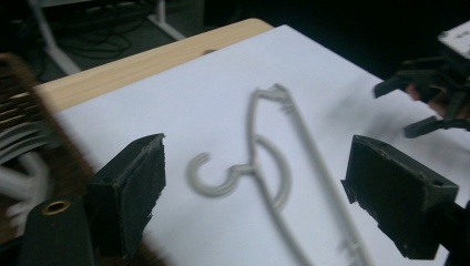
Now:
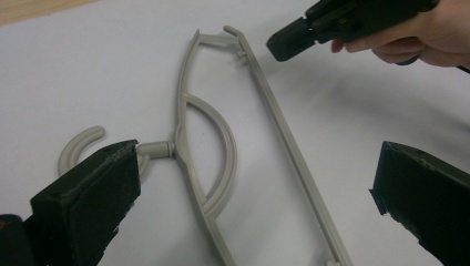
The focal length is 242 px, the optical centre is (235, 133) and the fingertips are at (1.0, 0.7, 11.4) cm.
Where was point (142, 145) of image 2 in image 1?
[235, 166]
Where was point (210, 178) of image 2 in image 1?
[275, 188]
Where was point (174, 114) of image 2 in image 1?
[249, 146]
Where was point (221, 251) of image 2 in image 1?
[288, 232]
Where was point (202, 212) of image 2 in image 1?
[273, 208]
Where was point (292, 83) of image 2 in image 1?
[324, 127]
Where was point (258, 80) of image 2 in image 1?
[301, 124]
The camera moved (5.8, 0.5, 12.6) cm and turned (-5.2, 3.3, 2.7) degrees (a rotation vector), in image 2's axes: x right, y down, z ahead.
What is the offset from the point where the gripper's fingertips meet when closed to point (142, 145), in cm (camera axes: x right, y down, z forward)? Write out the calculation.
In image 1: (235, 166)
Lens distortion: small
With the camera's turn undone = (235, 166) rotated by (5.2, -3.3, -2.7) degrees = (222, 144)
Parallax in x = 222 - 142 = 80 px
Pixels from centre = 222 - 235 = -13 px
Depth = (focal length × move right - pixels from centre × move ahead) / parallax = (242 × 5.8 - (-13) × 12.6) / 80 = (1403.6 - (-163.8)) / 80 = 1567.4 / 80 = 19.6 cm
Right of the camera = (x - centre x) × depth / focal length = (142 - 235) × 19.6 / 242 = -7.5 cm
Down from the camera = (y - centre y) × depth / focal length = (145 - 133) × 19.6 / 242 = 1.0 cm
From the fingertips = (right, down, depth) - fingertips = (-7.5, 1.0, 19.6) - (1.0, 0.7, 11.4) = (-8.5, 0.3, 8.2) cm
Between the fingers? no
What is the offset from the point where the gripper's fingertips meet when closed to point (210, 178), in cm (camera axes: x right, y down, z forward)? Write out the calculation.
In image 1: (275, 188)
Lens distortion: small
With the camera's turn undone = (275, 188) rotated by (5.2, -3.3, -2.7) degrees = (262, 163)
Parallax in x = 262 - 210 = 52 px
Pixels from centre = 262 - 235 = 27 px
Depth = (focal length × move right - pixels from centre × move ahead) / parallax = (242 × 5.8 - 27 × 12.6) / 52 = (1403.6 - 340.2) / 52 = 1063.4 / 52 = 20.5 cm
Right of the camera = (x - centre x) × depth / focal length = (210 - 235) × 20.5 / 242 = -2.1 cm
Down from the camera = (y - centre y) × depth / focal length = (178 - 133) × 20.5 / 242 = 3.8 cm
From the fingertips = (right, down, depth) - fingertips = (-2.1, 3.8, 20.5) - (1.0, 0.7, 11.4) = (-3.1, 3.1, 9.1) cm
Between the fingers? no
